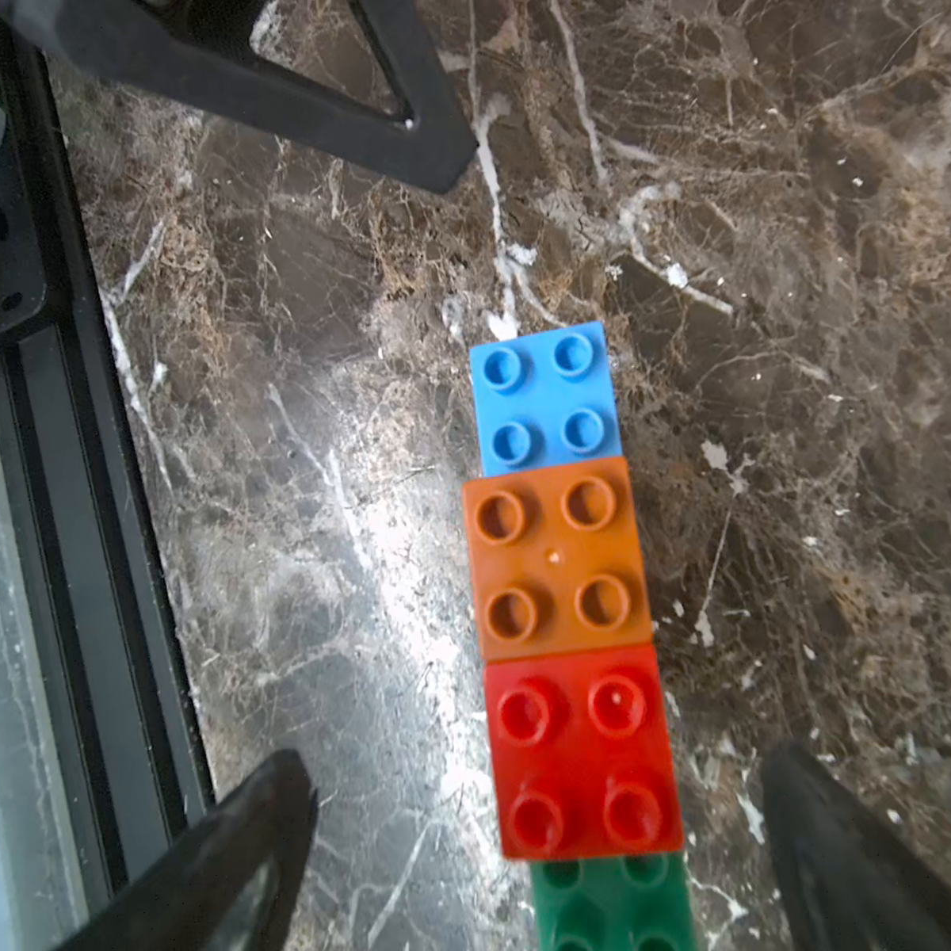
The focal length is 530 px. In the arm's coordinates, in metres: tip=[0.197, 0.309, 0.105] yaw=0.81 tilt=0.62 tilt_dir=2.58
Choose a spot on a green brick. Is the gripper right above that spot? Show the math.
Green brick: pixel (611, 906)
Where the gripper would land: (538, 778)
Error right in the picture ≈ 0.013 m
Error up in the picture ≈ -0.024 m
Picture right, in the arm's axes = (cos(yaw), sin(yaw)) = (cos(0.81), sin(0.81)) = (0.689, 0.724)
Picture up, in the arm's axes = (-sin(yaw), cos(yaw)) = (-0.724, 0.689)
Move = error right × picture right + error up × picture up = 0.013 × (0.689, 0.724) + (-0.024) × (-0.724, 0.689) = (0.026, -0.007) m
Target = tip + move = (0.197, 0.309) + (0.026, -0.007) = (0.223, 0.302) m
Distance to move = √(0.026² + (-0.007)²) = 0.027 m
Lined up (within 0.02 m)? 0.027 ≥ 0.02, so no
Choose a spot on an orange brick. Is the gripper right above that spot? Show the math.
Orange brick: pixel (554, 560)
Where the gripper would land: (538, 778)
Error right in the picture ≈ 0.004 m
Error up in the picture ≈ 0.036 m
Picture right, in the arm's axes = (cos(yaw), sin(yaw)) = (cos(0.81), sin(0.81)) = (0.689, 0.724)
Picture up, in the arm's axes = (-sin(yaw), cos(yaw)) = (-0.724, 0.689)
Move = error right × picture right + error up × picture up = 0.004 × (0.689, 0.724) + 0.036 × (-0.724, 0.689) = (-0.023, 0.028) m
Target = tip + move = (0.197, 0.309) + (-0.023, 0.028) = (0.174, 0.337) m
Distance to move = √((-0.023)² + 0.028²) = 0.036 m
Lined up (within 0.02 m)? 0.036 ≥ 0.02, so no
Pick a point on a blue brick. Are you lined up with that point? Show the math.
Blue brick: pixel (546, 400)
Where the gripper would land: (538, 778)
Error right in the picture ≈ 0.000 m
Error up in the picture ≈ 0.069 m
Picture right, in the arm's axes = (cos(yaw), sin(yaw)) = (cos(0.81), sin(0.81)) = (0.689, 0.724)
Picture up, in the arm's axes = (-sin(yaw), cos(yaw)) = (-0.724, 0.689)
Move = error right × picture right + error up × picture up = 0.000 × (0.689, 0.724) + 0.069 × (-0.724, 0.689) = (-0.050, 0.048) m
Target = tip + move = (0.197, 0.309) + (-0.050, 0.048) = (0.147, 0.357) m
Distance to move = √((-0.050)² + 0.048²) = 0.069 m
Lined up (within 0.02 m)? 0.069 ≥ 0.02, so no
